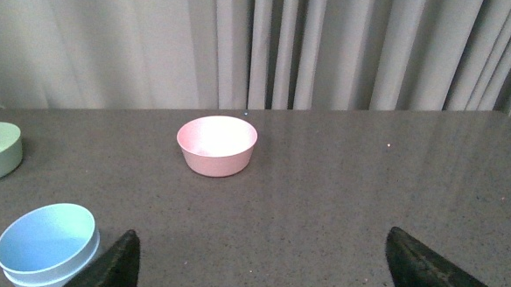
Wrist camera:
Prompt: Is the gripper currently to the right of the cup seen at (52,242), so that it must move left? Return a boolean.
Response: true

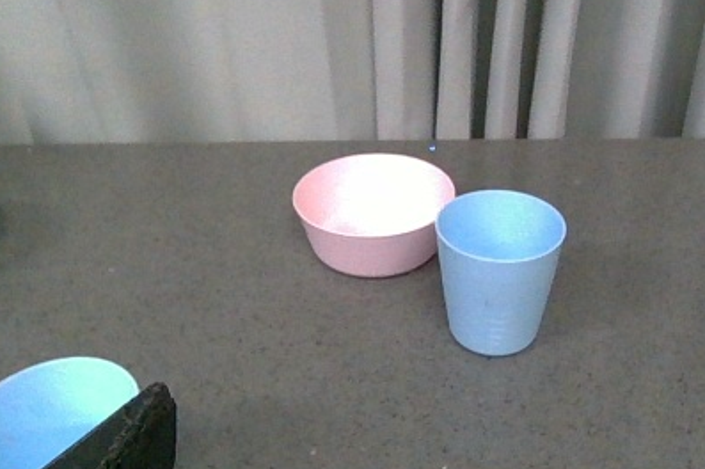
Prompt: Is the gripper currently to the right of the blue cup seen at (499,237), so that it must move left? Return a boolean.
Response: false

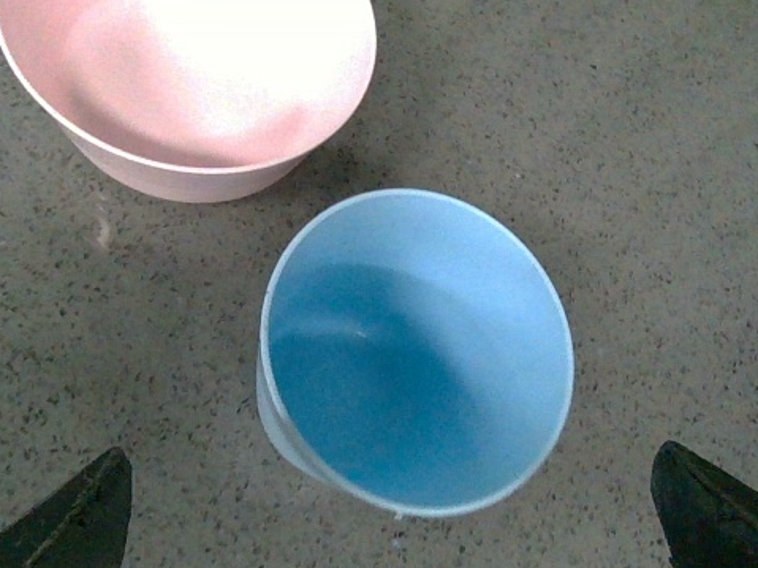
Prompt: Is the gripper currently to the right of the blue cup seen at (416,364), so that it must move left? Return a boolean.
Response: false

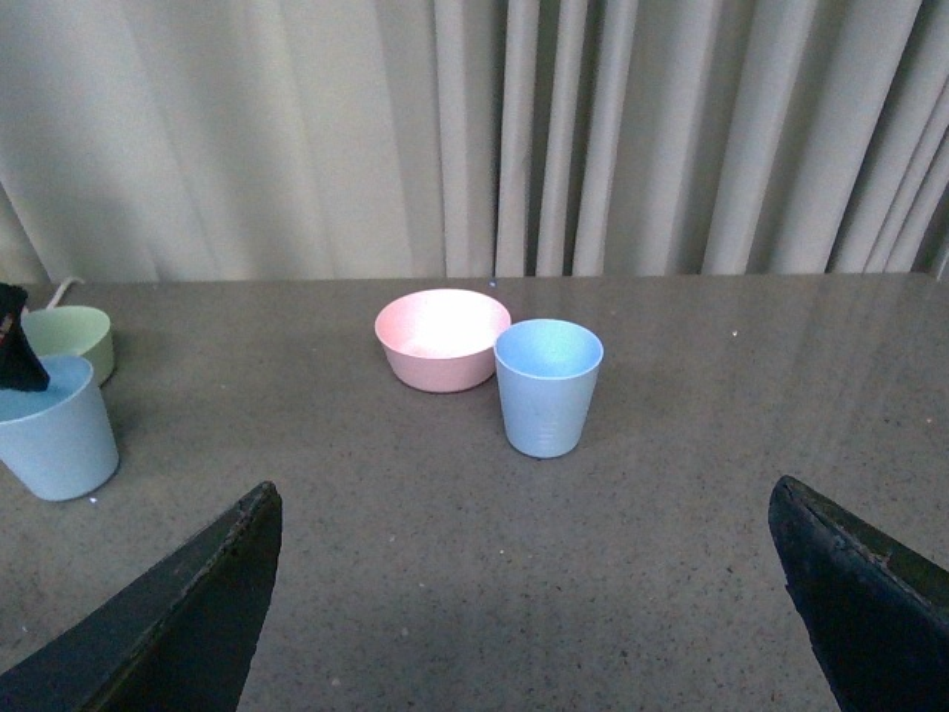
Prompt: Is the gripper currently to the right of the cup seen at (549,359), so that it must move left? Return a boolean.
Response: false

